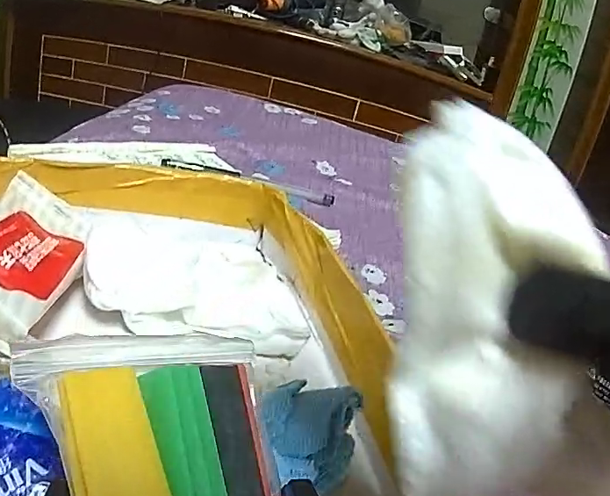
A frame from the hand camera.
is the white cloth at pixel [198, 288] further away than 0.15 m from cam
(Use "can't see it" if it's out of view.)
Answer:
yes
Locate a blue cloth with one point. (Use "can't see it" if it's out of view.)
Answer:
[312, 428]
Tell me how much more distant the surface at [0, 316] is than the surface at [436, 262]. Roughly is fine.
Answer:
0.06 m
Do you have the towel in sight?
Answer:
yes
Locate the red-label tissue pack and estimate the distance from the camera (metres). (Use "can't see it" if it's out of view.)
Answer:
[23, 262], 0.20 m
